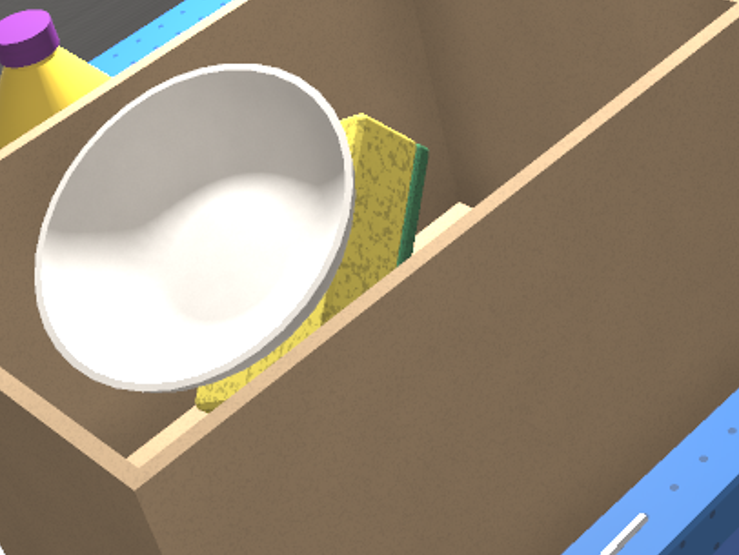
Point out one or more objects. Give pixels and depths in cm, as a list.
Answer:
- bowl (195,230): 63.2 cm

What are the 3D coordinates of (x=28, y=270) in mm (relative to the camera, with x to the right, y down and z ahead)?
(-139, -3, 666)

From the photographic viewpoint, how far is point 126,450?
738mm

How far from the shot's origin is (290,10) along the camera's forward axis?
71.3cm

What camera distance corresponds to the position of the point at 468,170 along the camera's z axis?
0.81 meters

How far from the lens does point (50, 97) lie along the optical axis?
76.1 cm

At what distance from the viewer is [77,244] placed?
632 millimetres

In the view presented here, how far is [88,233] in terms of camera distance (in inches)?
24.99

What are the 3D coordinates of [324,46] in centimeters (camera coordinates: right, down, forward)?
(-2.0, -10.4, 73.5)

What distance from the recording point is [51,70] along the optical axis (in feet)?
2.50

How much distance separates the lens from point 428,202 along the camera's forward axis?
2.690 ft
